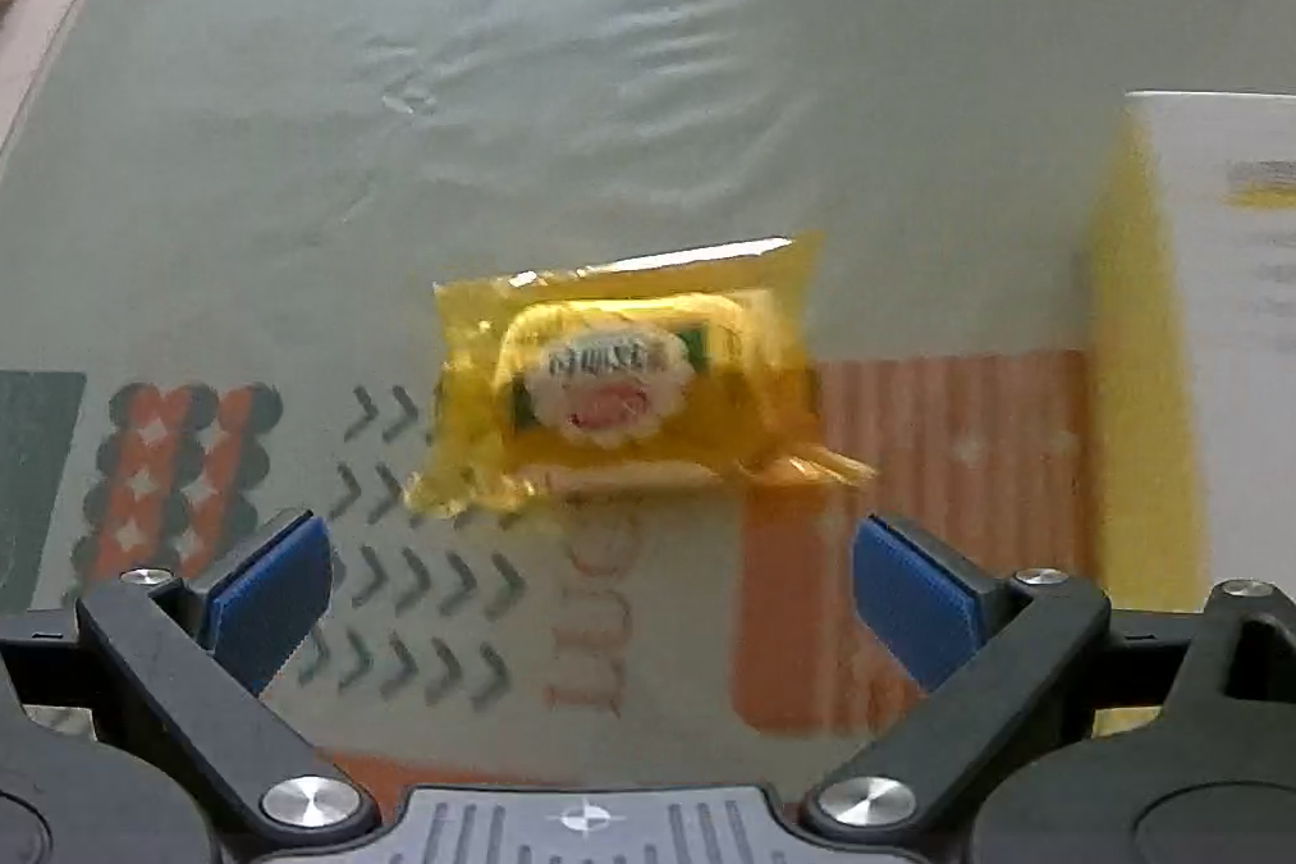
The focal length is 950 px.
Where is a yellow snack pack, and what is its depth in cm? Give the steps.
Location: (646, 369)
Endpoints: (438, 391), (808, 361)
Size in the image = √((808 - 438)² + (391 - 361)²) = 371 px
True size ≈ 9.6 cm
Depth = focal length · true size / size in the image = 950 · 9.6 / 371 = 24.6 cm
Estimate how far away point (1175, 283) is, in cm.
17.0
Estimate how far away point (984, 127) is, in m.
0.276
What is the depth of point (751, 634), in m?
0.229
